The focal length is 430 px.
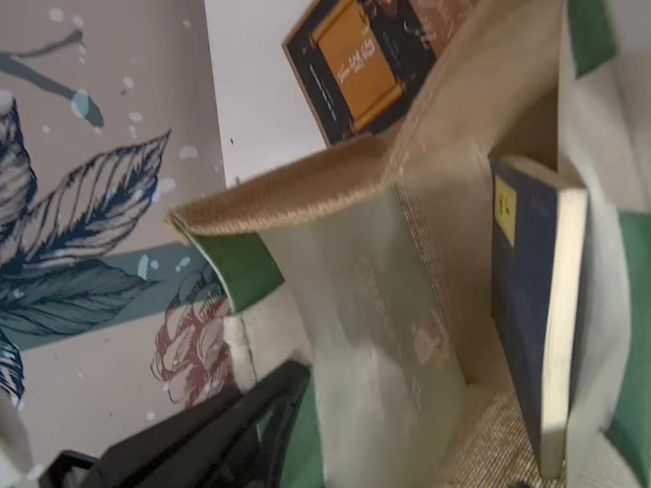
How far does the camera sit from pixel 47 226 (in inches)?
21.13

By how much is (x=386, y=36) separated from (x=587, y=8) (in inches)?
12.00

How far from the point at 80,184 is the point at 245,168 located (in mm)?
187

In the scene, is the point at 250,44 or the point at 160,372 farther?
the point at 160,372

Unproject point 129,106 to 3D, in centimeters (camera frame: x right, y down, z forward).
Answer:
(-24.0, -16.1, 59.3)

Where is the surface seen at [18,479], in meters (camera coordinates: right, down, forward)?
(-0.081, 0.060, 0.128)

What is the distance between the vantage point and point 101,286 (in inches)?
22.76

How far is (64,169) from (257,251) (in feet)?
1.468

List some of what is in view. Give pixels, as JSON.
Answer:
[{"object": "bag", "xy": [374, 278]}]

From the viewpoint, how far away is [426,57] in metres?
0.366

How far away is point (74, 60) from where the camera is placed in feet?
1.805

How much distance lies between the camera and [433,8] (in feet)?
1.153

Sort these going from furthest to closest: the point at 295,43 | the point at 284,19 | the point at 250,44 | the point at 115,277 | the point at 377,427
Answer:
the point at 115,277 > the point at 250,44 > the point at 284,19 > the point at 295,43 > the point at 377,427

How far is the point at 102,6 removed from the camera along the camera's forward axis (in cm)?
56.7

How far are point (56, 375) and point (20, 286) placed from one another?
10.3cm

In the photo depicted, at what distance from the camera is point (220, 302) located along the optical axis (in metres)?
0.692

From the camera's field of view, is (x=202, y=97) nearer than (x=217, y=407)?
No

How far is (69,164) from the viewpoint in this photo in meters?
0.550
